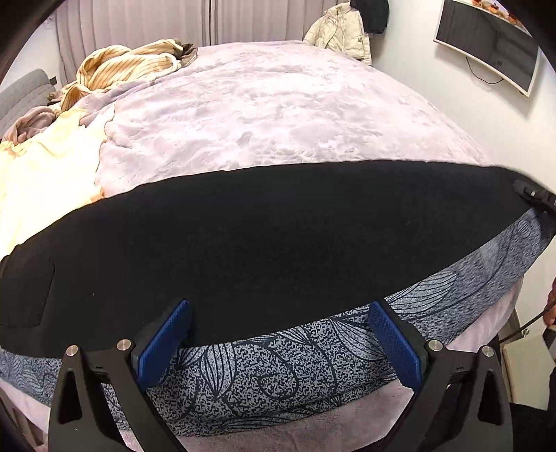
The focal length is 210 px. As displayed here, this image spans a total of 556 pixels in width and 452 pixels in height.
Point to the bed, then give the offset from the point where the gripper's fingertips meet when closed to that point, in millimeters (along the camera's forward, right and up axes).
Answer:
(278, 115), offset (159, -2, 220)

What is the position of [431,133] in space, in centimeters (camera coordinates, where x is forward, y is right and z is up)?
(29.6, 28.9, 19.6)

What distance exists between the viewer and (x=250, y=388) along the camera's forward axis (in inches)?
3.69

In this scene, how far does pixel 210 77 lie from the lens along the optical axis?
0.404 m

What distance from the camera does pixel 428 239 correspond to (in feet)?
0.503

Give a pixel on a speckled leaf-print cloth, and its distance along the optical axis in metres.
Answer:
(278, 362), 0.103 metres

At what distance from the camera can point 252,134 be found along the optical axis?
10.05 inches

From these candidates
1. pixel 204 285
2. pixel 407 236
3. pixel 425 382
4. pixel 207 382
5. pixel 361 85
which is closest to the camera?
pixel 425 382

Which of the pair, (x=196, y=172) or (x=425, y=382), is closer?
(x=425, y=382)

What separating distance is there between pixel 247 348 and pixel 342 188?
0.142 metres

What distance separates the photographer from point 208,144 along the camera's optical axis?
24.2 cm

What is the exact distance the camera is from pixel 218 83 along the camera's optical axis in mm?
375

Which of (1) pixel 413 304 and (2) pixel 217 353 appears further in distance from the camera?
(1) pixel 413 304

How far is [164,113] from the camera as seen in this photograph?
1.026ft

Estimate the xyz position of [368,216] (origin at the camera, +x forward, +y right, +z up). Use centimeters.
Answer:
(16.0, 7.1, 1.6)

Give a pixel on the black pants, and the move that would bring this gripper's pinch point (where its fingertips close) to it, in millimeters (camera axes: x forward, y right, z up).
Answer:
(271, 243), offset (12, -5, 31)

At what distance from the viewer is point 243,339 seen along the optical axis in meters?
0.109

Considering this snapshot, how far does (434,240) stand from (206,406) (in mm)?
210

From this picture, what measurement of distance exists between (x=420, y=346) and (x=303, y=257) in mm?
91

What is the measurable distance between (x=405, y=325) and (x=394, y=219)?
0.352 ft
